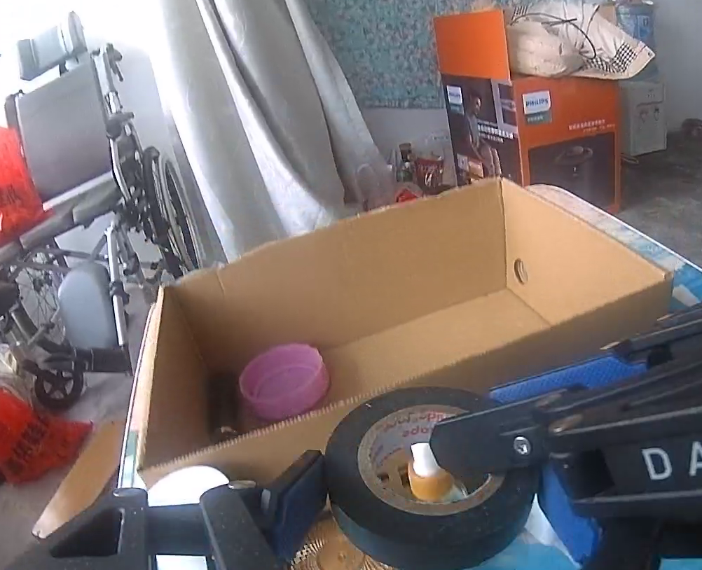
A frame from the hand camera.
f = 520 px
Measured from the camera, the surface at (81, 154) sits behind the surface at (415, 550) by 1.47 m.
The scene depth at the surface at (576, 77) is 1.39 m.
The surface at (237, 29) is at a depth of 1.19 m.
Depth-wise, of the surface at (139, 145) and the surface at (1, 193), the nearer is the surface at (1, 193).
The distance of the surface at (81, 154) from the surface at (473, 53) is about 1.32 m.
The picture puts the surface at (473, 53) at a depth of 1.49 m.
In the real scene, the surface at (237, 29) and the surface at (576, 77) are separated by 0.98 m, point to point.
